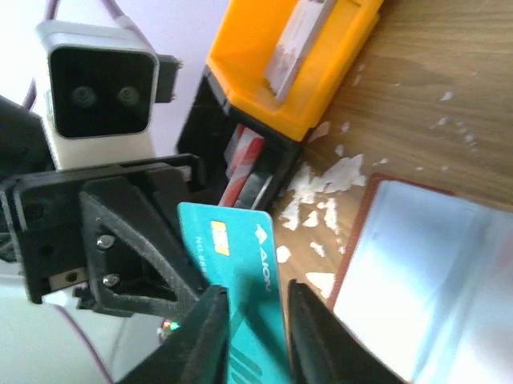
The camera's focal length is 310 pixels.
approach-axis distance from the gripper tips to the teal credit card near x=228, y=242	12 mm
